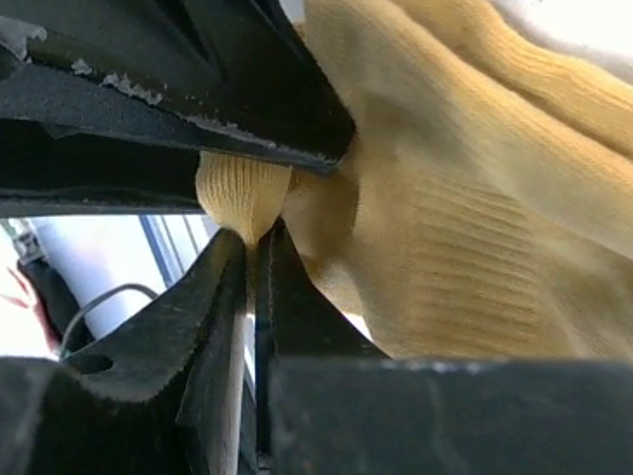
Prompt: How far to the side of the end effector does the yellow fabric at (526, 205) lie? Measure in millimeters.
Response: 40 to the right

